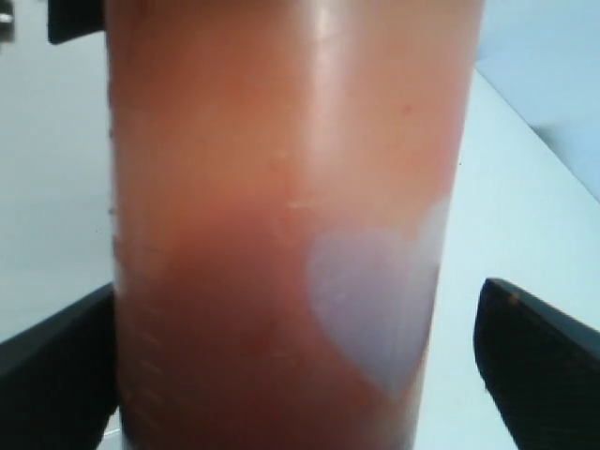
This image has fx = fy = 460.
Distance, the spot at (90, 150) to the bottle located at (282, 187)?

43.8 centimeters.

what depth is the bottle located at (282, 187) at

7.0 centimeters.

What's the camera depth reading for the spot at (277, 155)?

6.9 centimeters.

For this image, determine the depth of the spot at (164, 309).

7.7 centimeters.

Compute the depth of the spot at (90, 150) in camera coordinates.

45.5 centimeters.

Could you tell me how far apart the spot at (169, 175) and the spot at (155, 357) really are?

3.3 centimeters.

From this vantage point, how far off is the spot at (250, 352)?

7.5 centimeters.

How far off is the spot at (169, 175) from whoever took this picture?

7.1 centimeters.

